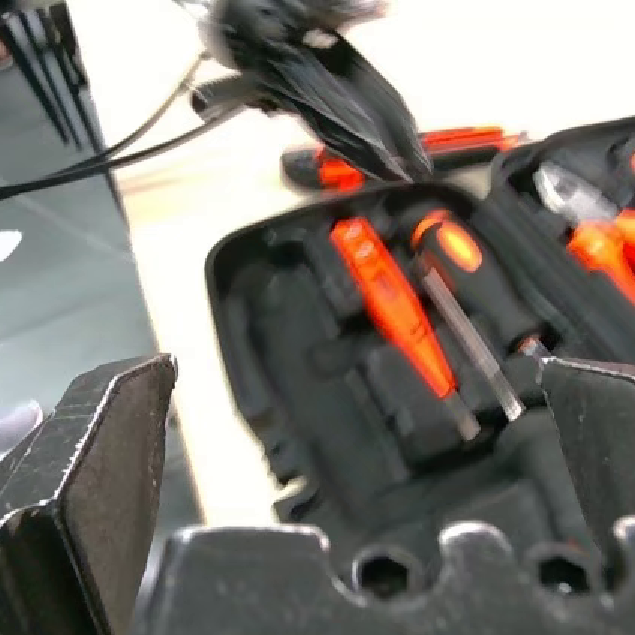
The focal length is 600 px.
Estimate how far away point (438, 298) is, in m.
0.261
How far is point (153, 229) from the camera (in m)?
0.331
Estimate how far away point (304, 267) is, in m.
0.286
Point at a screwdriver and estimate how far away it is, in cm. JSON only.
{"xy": [394, 307], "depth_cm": 25.6}
